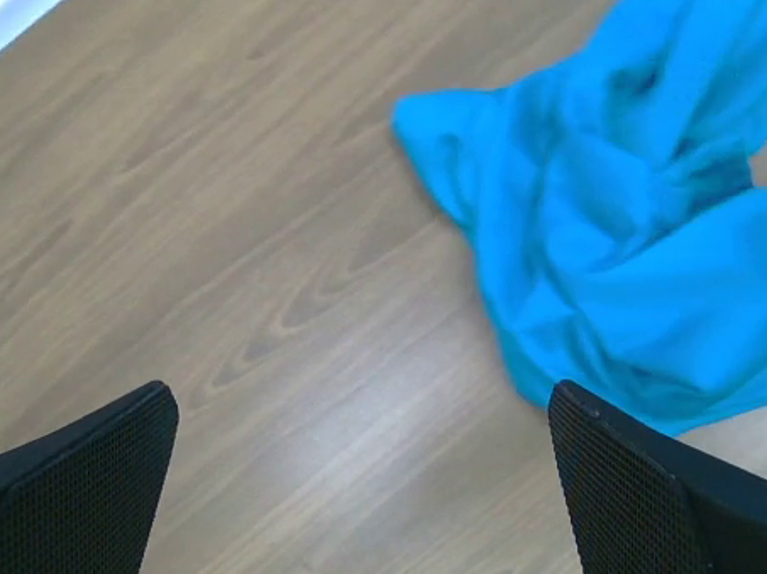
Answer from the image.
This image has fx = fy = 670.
How much farther forward along the approach axis is the teal cloth located at <695, 295> than the fingertips? (Unit: centimetres) Roughly is fine.
16 cm
Please say if the teal cloth located at <695, 295> is on the left or right of the tool.
right
